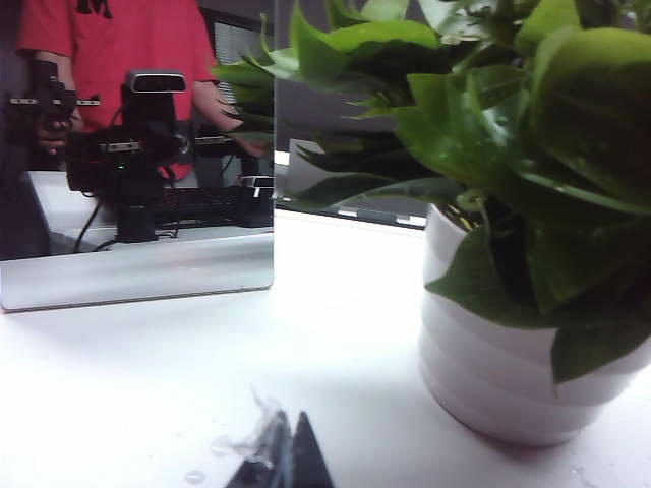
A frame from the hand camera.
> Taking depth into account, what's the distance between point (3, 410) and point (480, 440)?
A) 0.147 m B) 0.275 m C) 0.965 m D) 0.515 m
B
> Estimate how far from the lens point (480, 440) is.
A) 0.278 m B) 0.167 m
A
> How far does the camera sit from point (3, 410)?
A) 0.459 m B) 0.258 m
B
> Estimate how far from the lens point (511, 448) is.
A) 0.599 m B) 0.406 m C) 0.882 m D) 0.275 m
D
